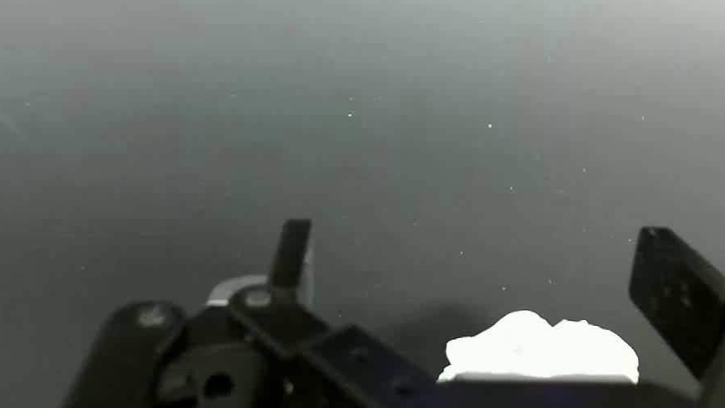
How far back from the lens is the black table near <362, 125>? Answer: 49 centimetres
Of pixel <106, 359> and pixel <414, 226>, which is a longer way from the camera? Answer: Pixel <414, 226>
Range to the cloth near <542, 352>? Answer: 46 centimetres
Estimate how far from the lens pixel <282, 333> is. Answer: 11 centimetres
